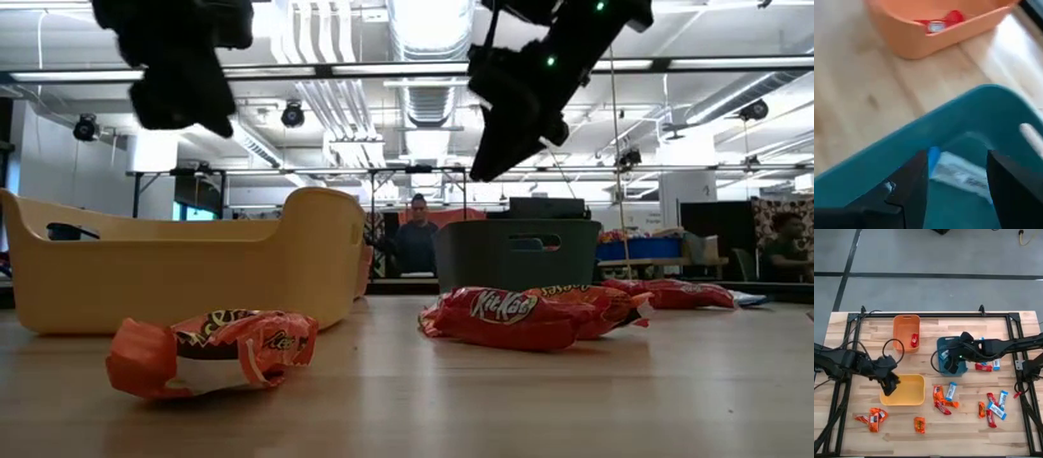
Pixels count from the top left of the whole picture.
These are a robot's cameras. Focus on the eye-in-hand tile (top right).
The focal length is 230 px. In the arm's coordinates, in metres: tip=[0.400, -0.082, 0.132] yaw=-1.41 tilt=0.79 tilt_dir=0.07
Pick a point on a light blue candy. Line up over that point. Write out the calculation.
Light blue candy: pixel (960, 176)
Spot straight below the gripper: (940, 195)
Offset right in the picture ≈ 0.019 m
Offset up in the picture ≈ 0.015 m
Picture right, in the arm's axes = (cos(yaw), sin(yaw)) = (cos(-1.41), sin(-1.41)) = (0.160, -0.987)
Picture up, in the arm's axes = (-sin(yaw), cos(yaw)) = (0.987, 0.160)
Move = offset right * picture right + offset up * picture up = 0.019 * (0.160, -0.987) + 0.015 * (0.987, 0.160) = (0.018, -0.016) m
New position = tip + move = (0.400, -0.082) + (0.018, -0.016) = (0.418, -0.098) m
Length of the move = sqrt(0.018^2 + (-0.016)^2) = 0.024 m
Lined up to begin with (within 0.02 m)? 0.024 >= 0.02, so no
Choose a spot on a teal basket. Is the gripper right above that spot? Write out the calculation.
Teal basket: pixel (999, 118)
Spot straight below the gripper: (940, 195)
Offset right in the picture ≈ 0.056 m
Offset up in the picture ≈ 0.068 m
Picture right, in the arm's axes = (cos(yaw), sin(yaw)) = (cos(-1.41), sin(-1.41)) = (0.160, -0.987)
Picture up, in the arm's axes = (-sin(yaw), cos(yaw)) = (0.987, 0.160)
Move = offset right * picture right + offset up * picture up = 0.056 * (0.160, -0.987) + 0.068 * (0.987, 0.160) = (0.076, -0.044) m
New position = tip + move = (0.400, -0.082) + (0.076, -0.044) = (0.476, -0.126) m
Length of the move = sqrt(0.076^2 + (-0.044)^2) = 0.088 m
Lined up (within 0.02 m)? 0.088 >= 0.02, so no
